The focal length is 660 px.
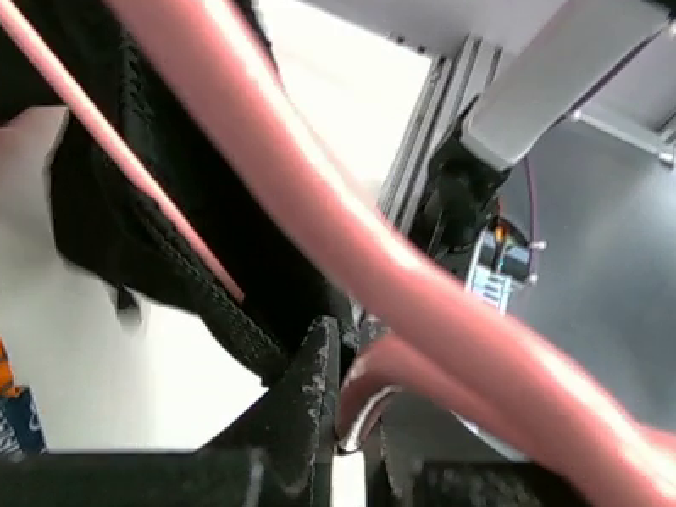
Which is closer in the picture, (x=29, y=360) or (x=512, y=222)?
(x=29, y=360)

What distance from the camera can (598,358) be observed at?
66.3 cm

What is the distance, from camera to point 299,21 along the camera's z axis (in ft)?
2.64

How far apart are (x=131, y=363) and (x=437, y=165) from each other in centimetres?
32.0

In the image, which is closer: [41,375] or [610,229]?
[41,375]

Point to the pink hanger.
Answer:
(238, 50)

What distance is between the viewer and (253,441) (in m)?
0.08

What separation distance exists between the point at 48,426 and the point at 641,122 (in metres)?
0.77

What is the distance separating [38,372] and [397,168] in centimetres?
40.7

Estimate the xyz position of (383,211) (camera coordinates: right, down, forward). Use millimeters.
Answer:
(48, -44, 695)

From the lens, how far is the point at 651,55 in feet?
2.55

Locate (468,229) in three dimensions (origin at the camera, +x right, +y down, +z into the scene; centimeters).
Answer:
(12.5, -2.3, 63.1)

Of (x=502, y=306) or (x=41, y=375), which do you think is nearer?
(x=41, y=375)

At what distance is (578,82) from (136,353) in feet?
1.36

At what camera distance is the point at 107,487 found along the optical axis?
3.4 centimetres

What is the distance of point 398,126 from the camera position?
0.76 meters

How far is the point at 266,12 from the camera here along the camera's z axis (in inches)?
31.39

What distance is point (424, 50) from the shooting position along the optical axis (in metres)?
0.85
